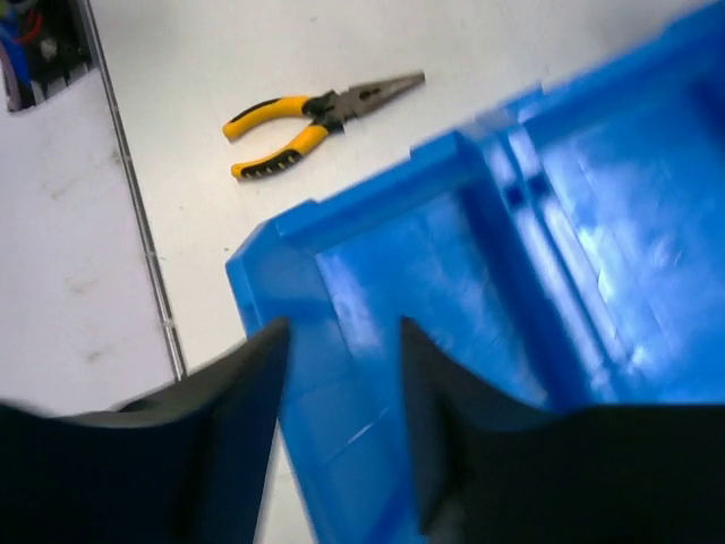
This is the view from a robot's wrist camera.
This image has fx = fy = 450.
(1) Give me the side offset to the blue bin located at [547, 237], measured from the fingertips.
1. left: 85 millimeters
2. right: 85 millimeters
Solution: 2
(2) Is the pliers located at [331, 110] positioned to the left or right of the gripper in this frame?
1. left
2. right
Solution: 1
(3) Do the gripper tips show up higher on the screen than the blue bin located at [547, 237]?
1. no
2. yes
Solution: 1
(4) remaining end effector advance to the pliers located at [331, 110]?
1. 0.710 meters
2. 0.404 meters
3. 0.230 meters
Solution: 3
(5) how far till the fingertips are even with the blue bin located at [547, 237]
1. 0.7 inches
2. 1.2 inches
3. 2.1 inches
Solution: 3
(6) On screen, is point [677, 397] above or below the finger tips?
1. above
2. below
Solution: 2
